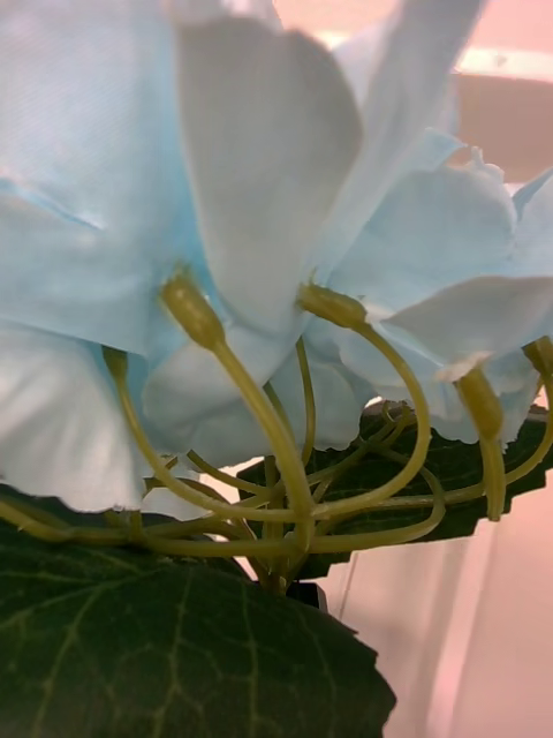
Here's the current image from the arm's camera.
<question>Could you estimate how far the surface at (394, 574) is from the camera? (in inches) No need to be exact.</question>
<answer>Approx. 11 in</answer>
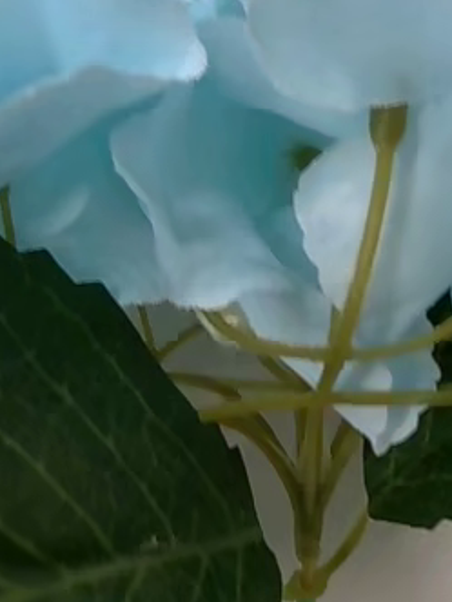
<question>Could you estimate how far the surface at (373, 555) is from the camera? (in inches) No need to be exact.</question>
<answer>Approx. 5 in</answer>
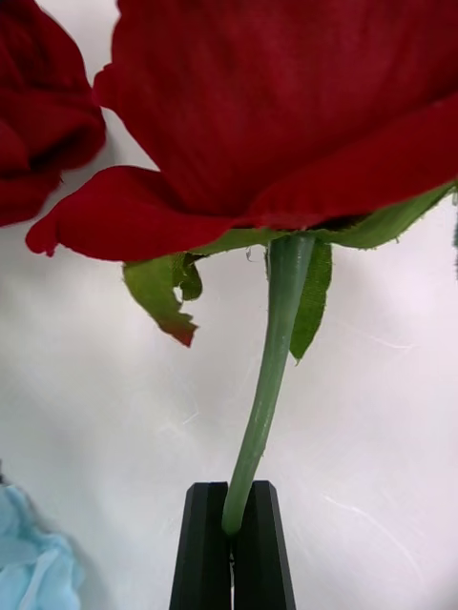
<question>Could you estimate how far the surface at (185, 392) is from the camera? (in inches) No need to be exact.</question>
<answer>Approx. 7 in</answer>
